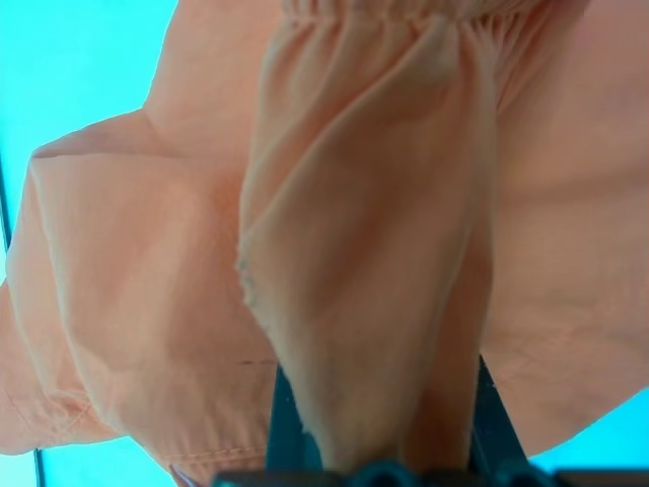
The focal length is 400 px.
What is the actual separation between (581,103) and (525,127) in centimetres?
2.3

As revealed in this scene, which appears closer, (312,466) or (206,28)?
(312,466)

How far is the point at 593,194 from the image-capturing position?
163 mm

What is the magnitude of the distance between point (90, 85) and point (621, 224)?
0.846 ft

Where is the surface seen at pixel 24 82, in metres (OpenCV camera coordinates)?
(-0.169, -0.091, 0.226)

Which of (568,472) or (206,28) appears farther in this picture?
(206,28)

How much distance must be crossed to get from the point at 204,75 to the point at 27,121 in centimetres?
13.0

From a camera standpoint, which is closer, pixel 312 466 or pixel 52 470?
pixel 312 466

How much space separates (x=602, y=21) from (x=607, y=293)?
104 millimetres

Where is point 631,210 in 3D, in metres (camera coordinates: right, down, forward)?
(0.122, -0.013, 0.158)

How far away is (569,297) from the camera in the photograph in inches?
6.59

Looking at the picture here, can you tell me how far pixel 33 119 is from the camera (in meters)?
0.221

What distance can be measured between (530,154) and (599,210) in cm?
3.7

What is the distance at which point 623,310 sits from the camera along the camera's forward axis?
0.163 m

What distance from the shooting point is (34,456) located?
197 millimetres

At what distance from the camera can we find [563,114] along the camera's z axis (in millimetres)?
156

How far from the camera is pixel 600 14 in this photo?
0.460ft

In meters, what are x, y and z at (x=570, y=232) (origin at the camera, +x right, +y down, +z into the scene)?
(0.102, -0.004, 0.165)

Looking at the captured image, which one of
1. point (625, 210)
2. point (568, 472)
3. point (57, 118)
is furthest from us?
point (57, 118)

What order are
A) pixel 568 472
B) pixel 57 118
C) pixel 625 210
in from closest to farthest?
1. pixel 568 472
2. pixel 625 210
3. pixel 57 118

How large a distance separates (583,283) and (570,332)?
0.87 inches

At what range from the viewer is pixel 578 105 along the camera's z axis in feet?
0.509

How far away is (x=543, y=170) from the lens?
16.3 cm
